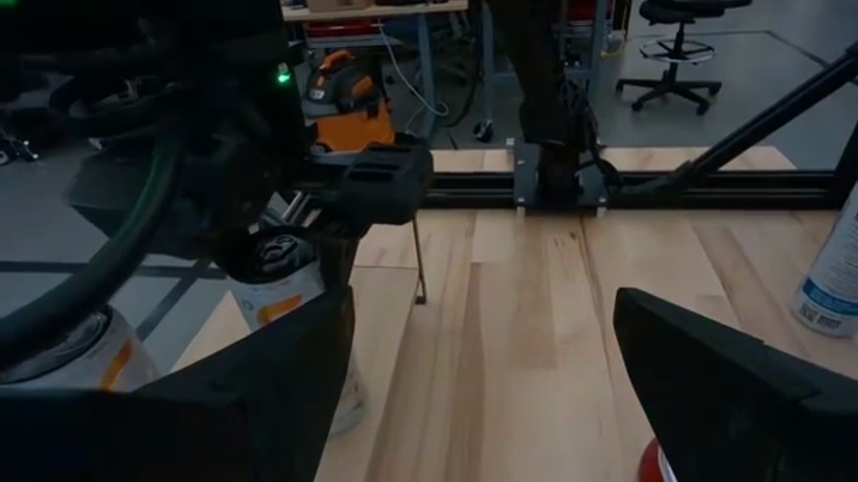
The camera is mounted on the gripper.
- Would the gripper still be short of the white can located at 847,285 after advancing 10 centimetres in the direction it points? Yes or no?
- Yes
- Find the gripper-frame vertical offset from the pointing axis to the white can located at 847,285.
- 12.1 centimetres down
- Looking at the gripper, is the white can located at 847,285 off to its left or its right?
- Right
